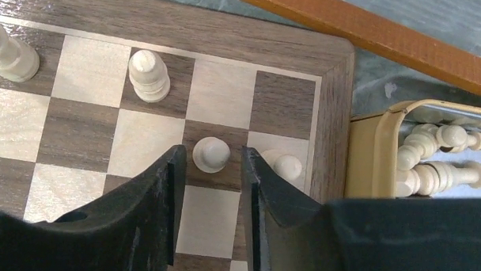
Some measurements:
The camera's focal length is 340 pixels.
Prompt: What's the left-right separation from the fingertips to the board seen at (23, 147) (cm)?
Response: Left by 8.3cm.

